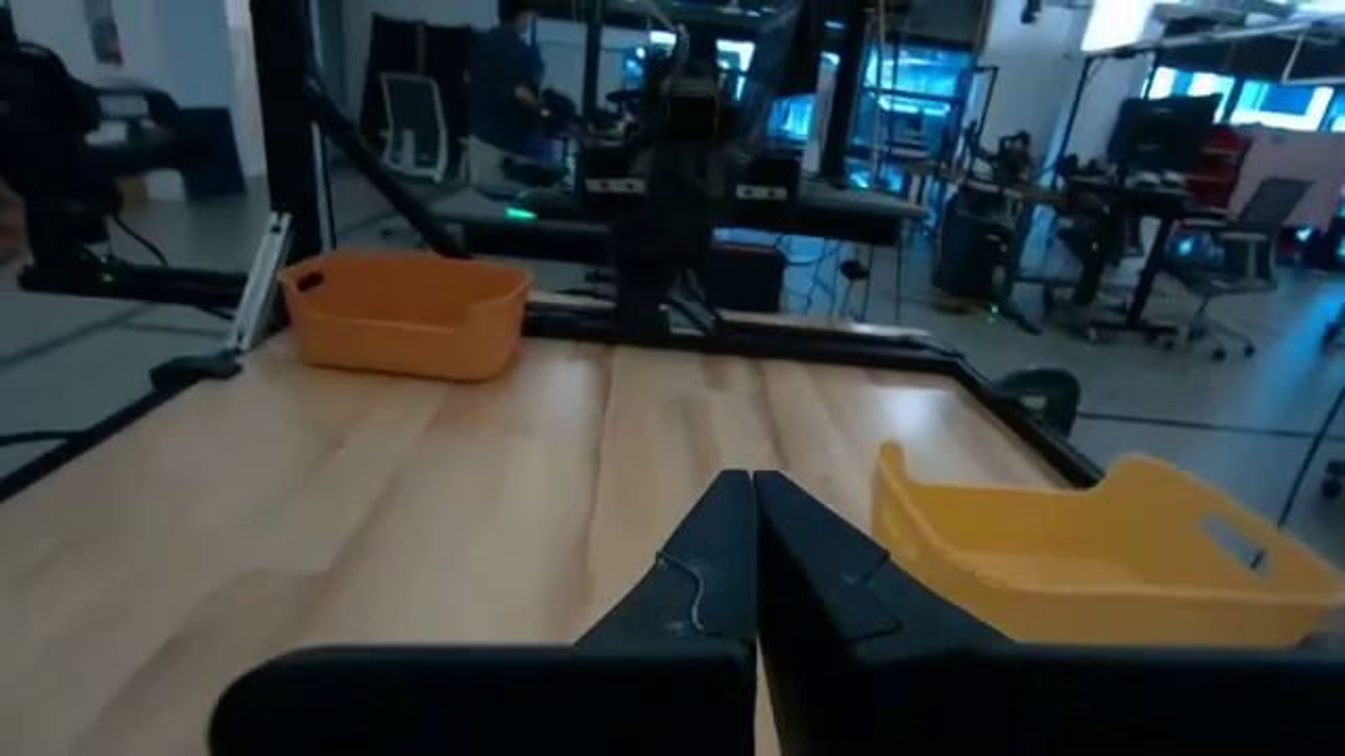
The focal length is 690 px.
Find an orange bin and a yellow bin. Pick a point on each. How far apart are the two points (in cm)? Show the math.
Orange bin: at (454, 334), depth ~ 58.6 cm
Yellow bin: at (1137, 559), depth ~ 42.3 cm
Difference in the image plane ~ 50.1 cm
Depth difference = 58.6 - 42.3 = 16.3 cm
Total distance = sqrt(difference in the image plane**2 + depth difference**2) = sqrt(50.1**2 + 16.3**2) = 52.7 cm
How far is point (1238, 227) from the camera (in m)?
3.913
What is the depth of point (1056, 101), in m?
4.707
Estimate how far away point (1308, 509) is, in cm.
239.1
